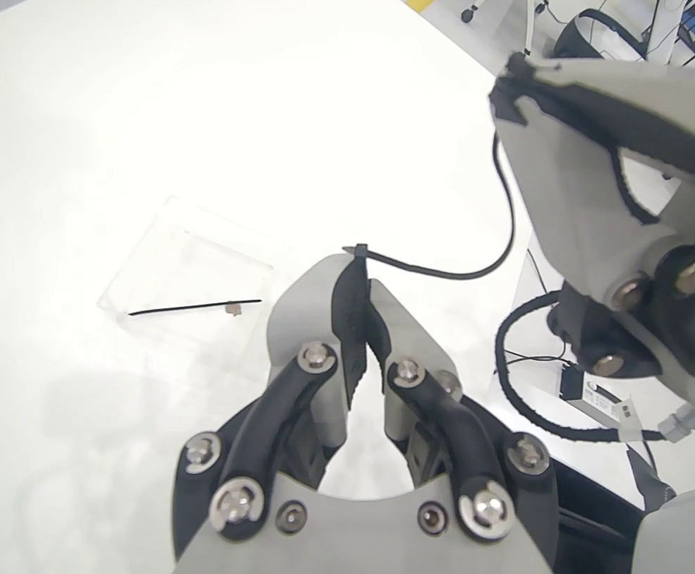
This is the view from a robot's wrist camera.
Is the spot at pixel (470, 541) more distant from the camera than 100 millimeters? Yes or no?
no
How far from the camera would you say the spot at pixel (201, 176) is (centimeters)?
30.4
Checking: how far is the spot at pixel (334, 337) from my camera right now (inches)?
3.6
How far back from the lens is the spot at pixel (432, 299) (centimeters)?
34.5
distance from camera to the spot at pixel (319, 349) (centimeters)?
8.5
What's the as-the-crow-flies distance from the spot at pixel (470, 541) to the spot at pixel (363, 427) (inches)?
9.1
